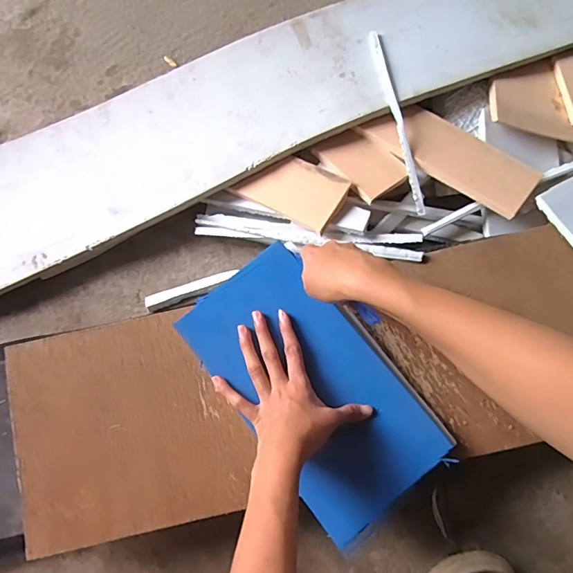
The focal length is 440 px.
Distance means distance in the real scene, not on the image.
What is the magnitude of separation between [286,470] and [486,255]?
0.334 metres

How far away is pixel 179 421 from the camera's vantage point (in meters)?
0.479

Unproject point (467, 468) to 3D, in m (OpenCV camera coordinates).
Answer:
(0.216, 0.217, 0.521)

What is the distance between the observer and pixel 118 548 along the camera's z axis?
51.3 centimetres

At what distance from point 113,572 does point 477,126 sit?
28.01 inches

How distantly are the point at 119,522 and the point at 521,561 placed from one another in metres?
0.451

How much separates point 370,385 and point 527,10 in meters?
0.577

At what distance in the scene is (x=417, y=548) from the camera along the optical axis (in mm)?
500

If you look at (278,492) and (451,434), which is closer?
(278,492)

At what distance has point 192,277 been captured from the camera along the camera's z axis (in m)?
0.582

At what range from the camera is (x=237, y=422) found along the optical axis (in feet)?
1.563

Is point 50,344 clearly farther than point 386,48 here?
No

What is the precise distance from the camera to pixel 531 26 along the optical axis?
60.2 cm

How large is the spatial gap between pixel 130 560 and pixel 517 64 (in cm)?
78.2

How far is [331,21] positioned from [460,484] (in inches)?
24.83

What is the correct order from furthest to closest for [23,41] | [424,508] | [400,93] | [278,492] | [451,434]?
1. [23,41]
2. [400,93]
3. [424,508]
4. [451,434]
5. [278,492]

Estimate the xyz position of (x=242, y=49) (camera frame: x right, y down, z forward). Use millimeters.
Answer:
(-61, -331, 610)

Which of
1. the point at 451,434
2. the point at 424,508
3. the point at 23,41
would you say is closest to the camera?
the point at 451,434

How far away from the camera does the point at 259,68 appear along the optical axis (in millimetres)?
598

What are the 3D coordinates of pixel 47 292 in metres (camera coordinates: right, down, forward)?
(-0.316, 0.008, 0.577)

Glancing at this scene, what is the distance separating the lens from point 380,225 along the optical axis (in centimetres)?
55.6

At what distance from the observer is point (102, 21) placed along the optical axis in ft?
2.209

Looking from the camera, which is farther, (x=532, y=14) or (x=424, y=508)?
(x=532, y=14)
